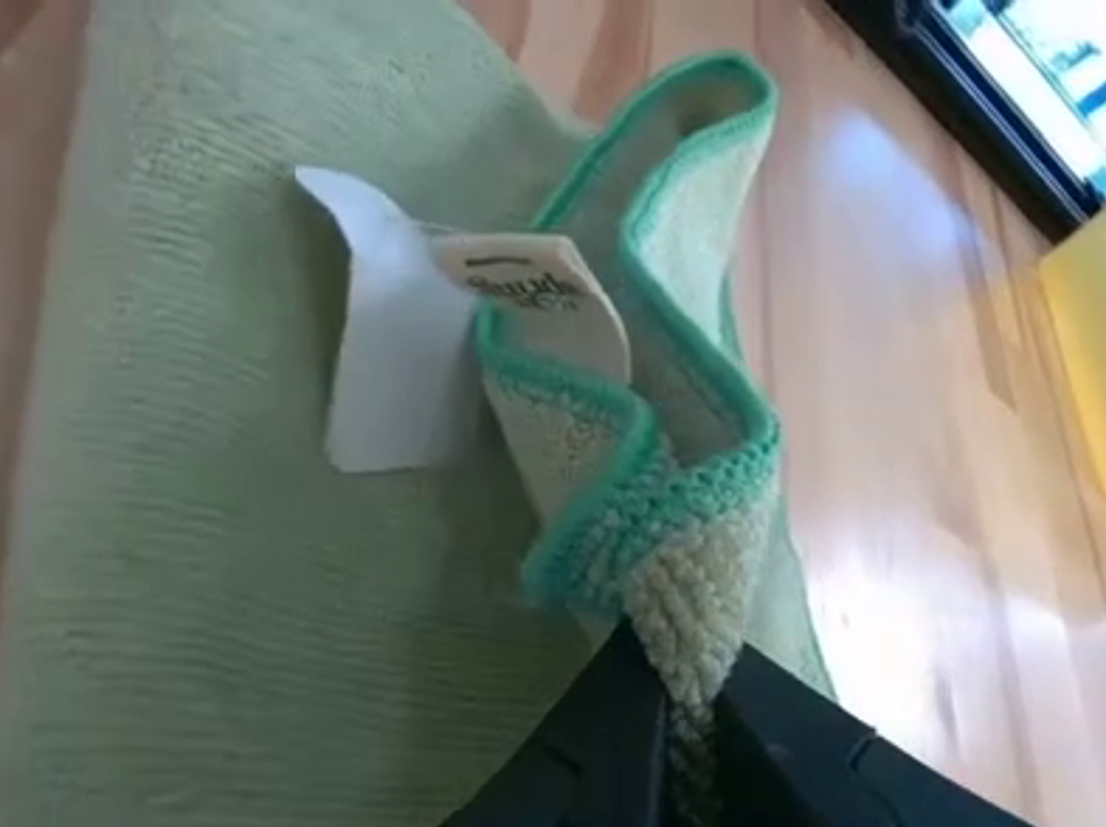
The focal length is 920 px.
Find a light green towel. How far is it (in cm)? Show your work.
Location: (282, 662)
Endpoints: (27, 443), (751, 393)
Size in the image = √((751 - 27)² + (443 - 393)²) = 726 px
Real size ≈ 9.9 cm
Distance from the camera = focal length · real size / size in the image = 920 · 9.9 / 726 = 12.5 cm
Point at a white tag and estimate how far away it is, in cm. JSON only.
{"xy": [401, 423], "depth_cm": 15.7}
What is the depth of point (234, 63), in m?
0.169
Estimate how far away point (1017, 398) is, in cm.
40.4
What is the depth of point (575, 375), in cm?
11.9
